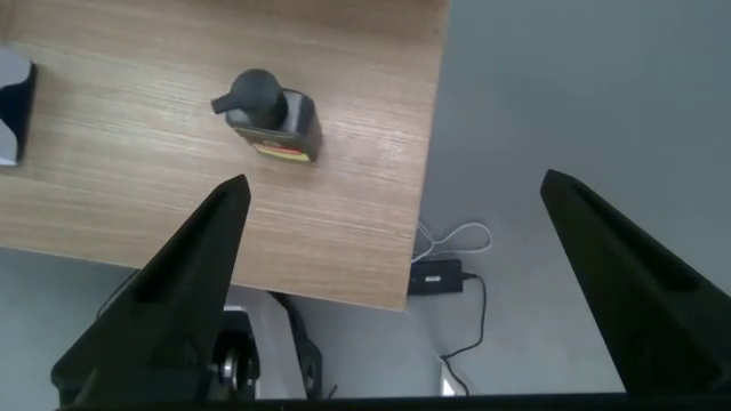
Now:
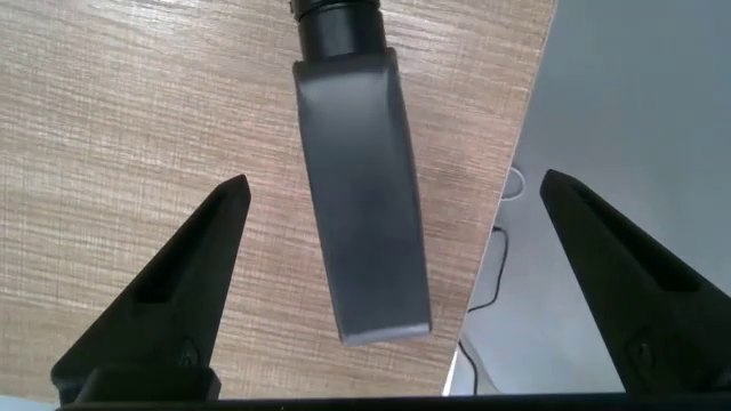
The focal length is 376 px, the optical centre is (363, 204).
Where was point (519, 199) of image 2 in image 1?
[489, 249]
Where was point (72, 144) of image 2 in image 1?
[224, 131]
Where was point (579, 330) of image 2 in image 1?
[563, 369]
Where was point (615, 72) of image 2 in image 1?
[546, 145]
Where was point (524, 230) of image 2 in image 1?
[498, 276]
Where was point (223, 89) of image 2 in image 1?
hidden
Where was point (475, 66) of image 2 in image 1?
[410, 91]
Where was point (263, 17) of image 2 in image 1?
[315, 75]
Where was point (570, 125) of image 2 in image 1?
[520, 186]
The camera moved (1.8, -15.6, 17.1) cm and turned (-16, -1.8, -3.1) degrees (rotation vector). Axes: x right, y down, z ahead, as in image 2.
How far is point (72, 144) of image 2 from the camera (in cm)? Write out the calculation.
Same point in image 1: (224, 131)
Lens distortion: small
Corrected for the turn = (224, 131) rotated by (16, 1.8, 3.1) degrees = (231, 6)
Disparity in x = 231 − 72 = 159 px
Pixels from centre = 231 − 363 = -132 px
Depth = (focal length × move right − pixels from centre × move ahead) / disparity = (376 × 1.8 − (-132) × 17.1) / 159 = (676.8 − (-2257.2)) / 159 = 2934 / 159 = 18.5 cm
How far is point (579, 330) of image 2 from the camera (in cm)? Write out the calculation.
Same point in image 1: (563, 369)
Lens distortion: small
Corrected for the turn = (563, 369) rotated by (16, 1.8, 3.1) degrees = (556, 266)
Disparity in y = 266 − 330 = -64 px
Pixels from centre = 266 − 204 = 62 px
Depth = (focal length × move down − pixels from centre × move ahead) / disparity = (376 × (-15.6) − 62 × 17.1) / (-64) = (-5865.6 − 1060.2) / (-64) = -6925.8 / (-64) = 108.2 cm
